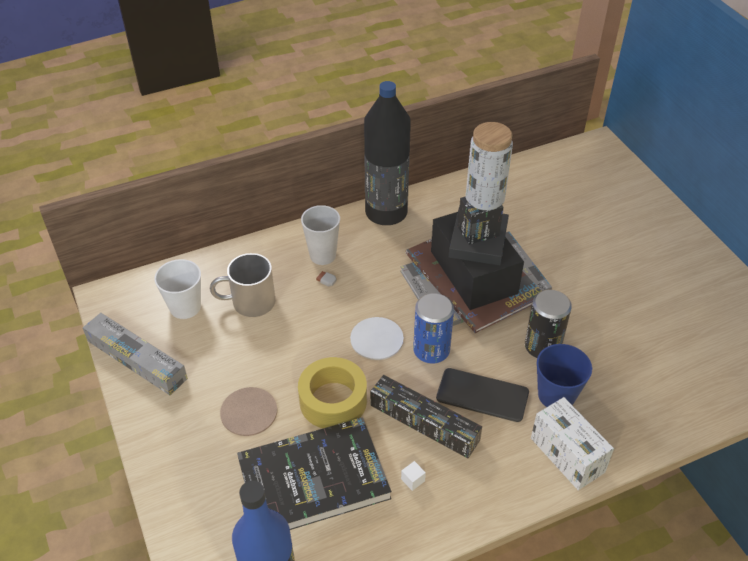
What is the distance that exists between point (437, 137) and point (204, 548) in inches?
40.83

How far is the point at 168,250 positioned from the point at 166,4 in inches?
58.42

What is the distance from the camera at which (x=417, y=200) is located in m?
1.860

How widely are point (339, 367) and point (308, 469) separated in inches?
7.46

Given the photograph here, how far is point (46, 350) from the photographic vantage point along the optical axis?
244.1 centimetres

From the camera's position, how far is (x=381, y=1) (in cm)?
367.3

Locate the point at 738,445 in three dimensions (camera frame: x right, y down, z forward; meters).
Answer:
(0.798, 0.363, 1.936)

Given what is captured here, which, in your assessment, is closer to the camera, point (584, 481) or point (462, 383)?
point (584, 481)

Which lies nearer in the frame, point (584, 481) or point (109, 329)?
point (584, 481)

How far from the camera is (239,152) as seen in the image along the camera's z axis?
178.4cm

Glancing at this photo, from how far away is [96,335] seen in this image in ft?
5.135

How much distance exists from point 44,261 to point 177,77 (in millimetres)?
931

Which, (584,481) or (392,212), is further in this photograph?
(392,212)

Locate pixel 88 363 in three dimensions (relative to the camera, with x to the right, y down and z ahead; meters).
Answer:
(-0.781, 0.226, 2.412)

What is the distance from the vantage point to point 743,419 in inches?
58.67

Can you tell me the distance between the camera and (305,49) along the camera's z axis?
3435 mm

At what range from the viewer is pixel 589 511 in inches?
83.07
